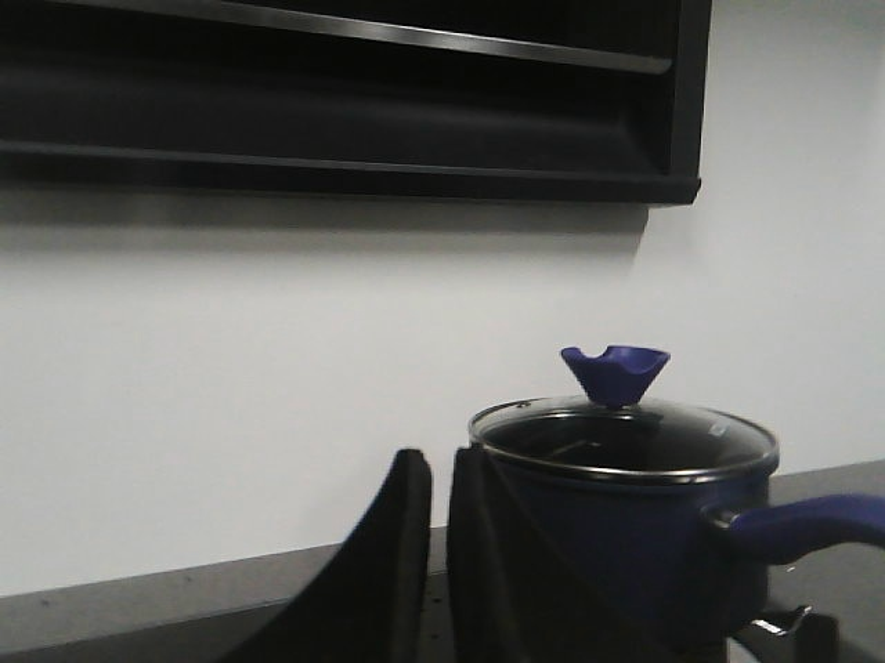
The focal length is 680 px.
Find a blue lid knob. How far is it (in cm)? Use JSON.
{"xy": [616, 379], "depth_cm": 37.8}
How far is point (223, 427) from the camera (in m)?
0.569
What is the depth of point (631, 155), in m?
0.646
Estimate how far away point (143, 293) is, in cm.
54.5
